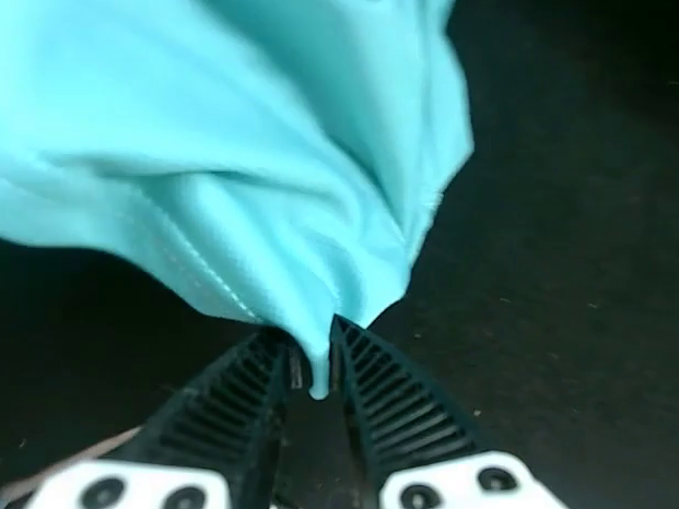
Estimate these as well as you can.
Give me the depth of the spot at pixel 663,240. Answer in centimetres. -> Somewhere near 19.9 cm.
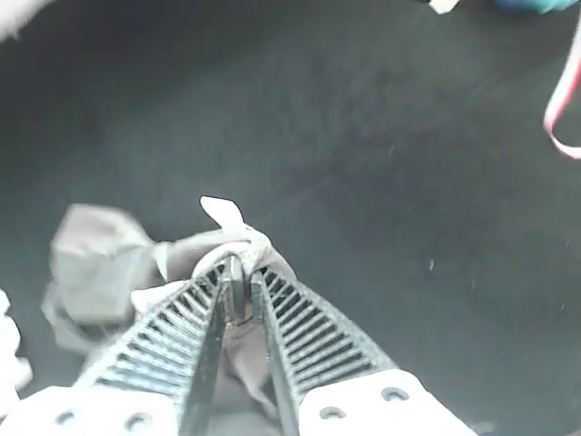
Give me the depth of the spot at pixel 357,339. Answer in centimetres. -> Somewhere near 9.4 cm.
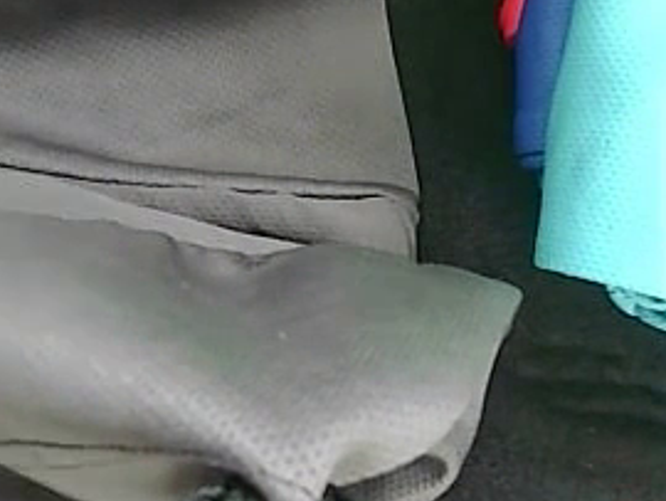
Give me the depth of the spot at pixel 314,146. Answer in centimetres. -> Somewhere near 23.6 cm.
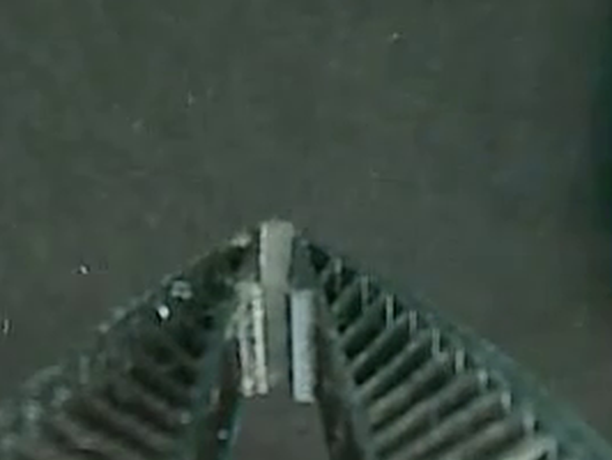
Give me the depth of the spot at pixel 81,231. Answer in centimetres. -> Somewhere near 21.0 cm.
